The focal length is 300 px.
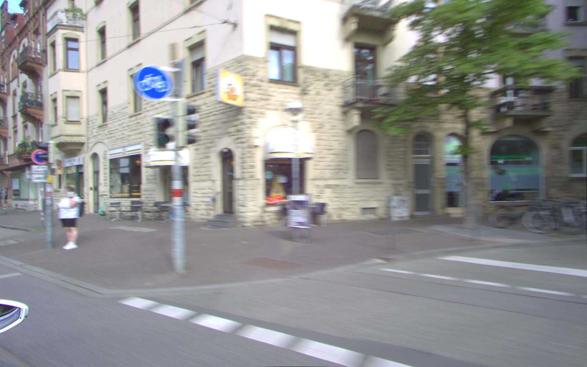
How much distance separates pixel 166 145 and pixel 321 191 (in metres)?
7.13

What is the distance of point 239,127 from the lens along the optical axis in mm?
10807

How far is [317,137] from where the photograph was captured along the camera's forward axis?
38.5 feet

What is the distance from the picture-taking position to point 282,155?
1010 cm

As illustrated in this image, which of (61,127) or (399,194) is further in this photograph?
(61,127)

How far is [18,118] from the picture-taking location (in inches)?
1139

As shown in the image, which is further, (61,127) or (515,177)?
(61,127)

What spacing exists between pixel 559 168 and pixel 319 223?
12152 millimetres

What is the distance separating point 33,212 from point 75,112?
7.91 m

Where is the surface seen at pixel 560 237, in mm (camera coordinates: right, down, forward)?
(7389, 1289, 8320)

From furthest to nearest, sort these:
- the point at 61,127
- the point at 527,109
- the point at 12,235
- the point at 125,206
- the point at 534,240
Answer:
the point at 61,127 > the point at 125,206 > the point at 527,109 > the point at 12,235 > the point at 534,240

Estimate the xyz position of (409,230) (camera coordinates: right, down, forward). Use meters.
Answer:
(3.80, 1.30, 9.86)

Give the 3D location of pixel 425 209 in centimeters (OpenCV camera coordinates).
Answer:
(595, 88, 1355)

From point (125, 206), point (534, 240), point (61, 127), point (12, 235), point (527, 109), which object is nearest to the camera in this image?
point (534, 240)

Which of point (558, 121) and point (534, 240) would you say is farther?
point (558, 121)

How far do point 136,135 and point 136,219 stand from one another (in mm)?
4393

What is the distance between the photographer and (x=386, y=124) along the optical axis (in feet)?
34.4

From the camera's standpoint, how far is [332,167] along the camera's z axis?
11989 mm

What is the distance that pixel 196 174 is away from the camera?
40.6 ft

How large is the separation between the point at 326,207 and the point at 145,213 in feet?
29.2

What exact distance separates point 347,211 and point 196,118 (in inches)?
303

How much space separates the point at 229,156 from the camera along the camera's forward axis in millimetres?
11740

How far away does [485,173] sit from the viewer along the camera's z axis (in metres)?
13.9
